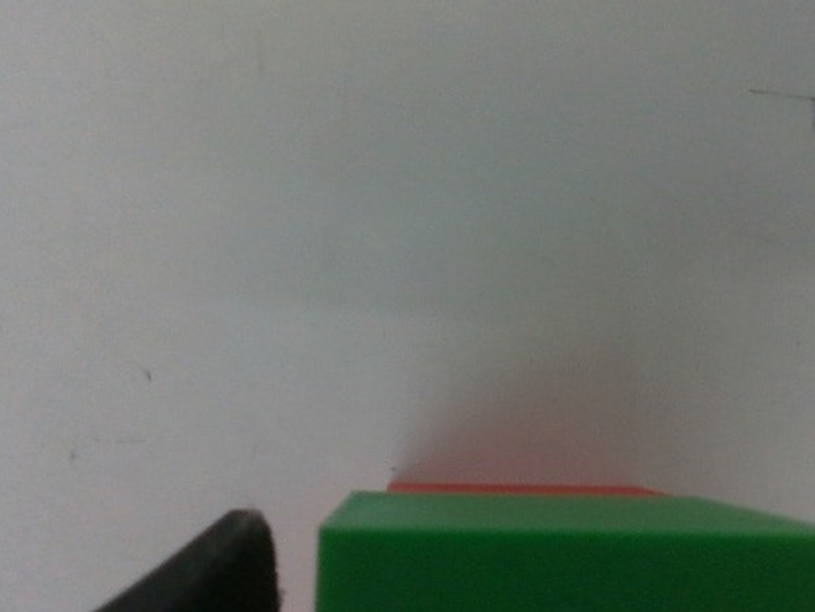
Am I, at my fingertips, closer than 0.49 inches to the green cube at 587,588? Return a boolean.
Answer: False
